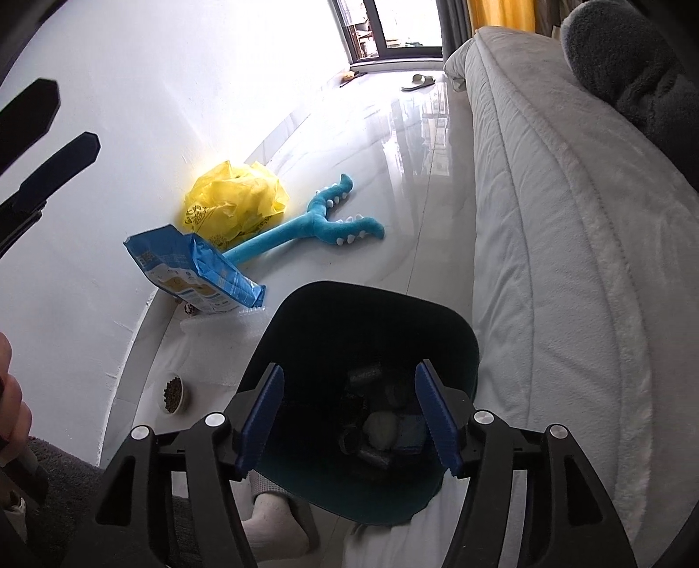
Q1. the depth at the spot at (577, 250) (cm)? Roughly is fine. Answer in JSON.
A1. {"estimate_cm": 11}

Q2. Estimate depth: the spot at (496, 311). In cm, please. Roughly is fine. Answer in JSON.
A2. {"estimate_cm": 19}

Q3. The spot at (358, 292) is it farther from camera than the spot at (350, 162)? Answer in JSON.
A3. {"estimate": false}

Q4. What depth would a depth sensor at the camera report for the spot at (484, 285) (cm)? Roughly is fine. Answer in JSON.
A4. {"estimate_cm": 26}

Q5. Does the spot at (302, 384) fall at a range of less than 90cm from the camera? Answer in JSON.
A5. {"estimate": true}

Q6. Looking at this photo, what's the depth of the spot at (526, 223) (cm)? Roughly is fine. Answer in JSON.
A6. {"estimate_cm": 17}

